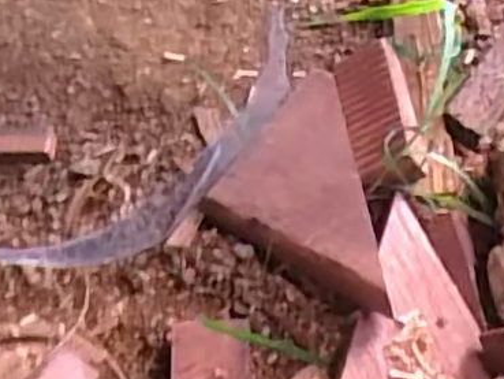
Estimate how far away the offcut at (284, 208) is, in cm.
35.1
